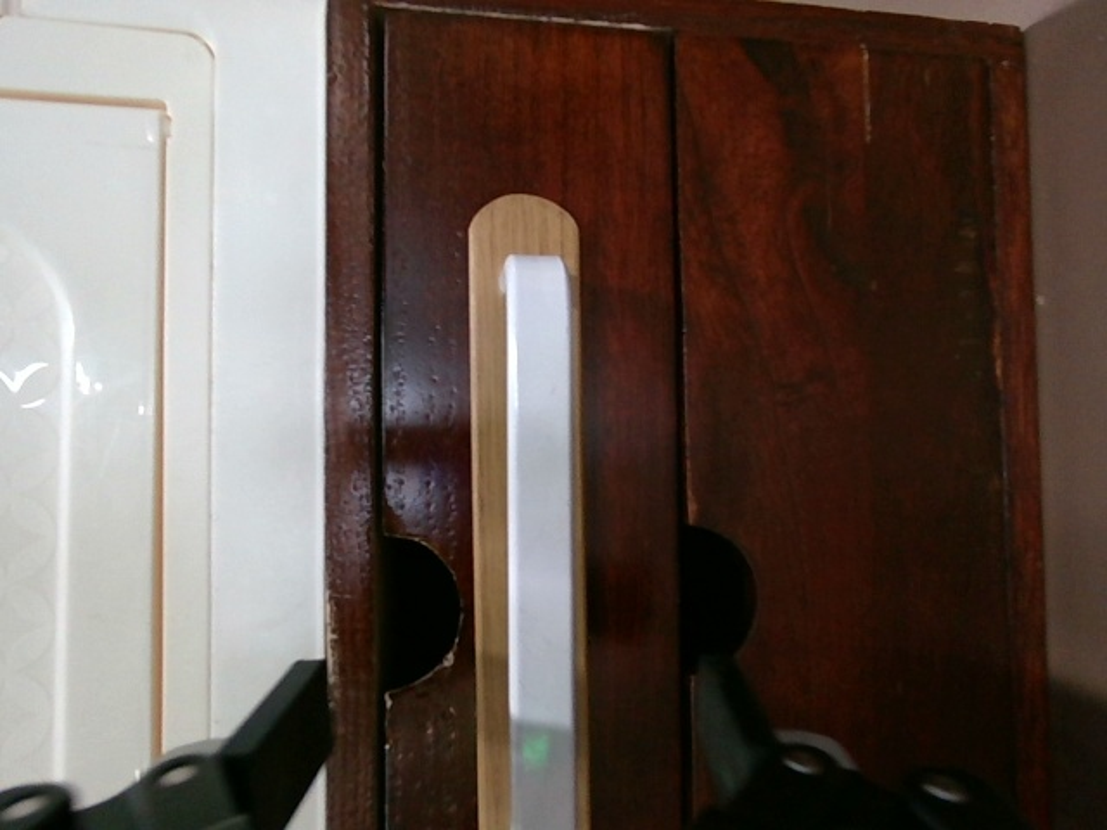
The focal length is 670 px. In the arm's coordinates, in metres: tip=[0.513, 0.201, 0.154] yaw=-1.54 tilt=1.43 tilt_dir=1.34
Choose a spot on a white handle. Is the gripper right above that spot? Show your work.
White handle: at (540, 521)
Spot straight below the gripper: (1068, 612)
Offset right in the image ≈ 0.021 m, ignoring height (the point only appears left of the landing spot because of the viewpoint)
Offset up in the image ≈ 0.029 m
Image right, in the arm's axes = (cos(yaw), sin(yaw)) = (cos(-1.54), sin(-1.54)) = (0.031, -1.000)
Image up, in the arm's axes = (-sin(yaw), cos(yaw)) = (1.000, 0.031)
Move = offset right · image right + offset up · image up = 0.021 · (0.031, -1.000) + 0.029 · (1.000, 0.031) = (0.030, -0.020) m
Goal = tip + move = (0.513, 0.201) + (0.030, -0.020) = (0.543, 0.181) m
Distance to move = √(0.030² + (-0.020)²) = 0.036 m
Lined up (within 0.02 m)? 0.036 ≥ 0.02, so no
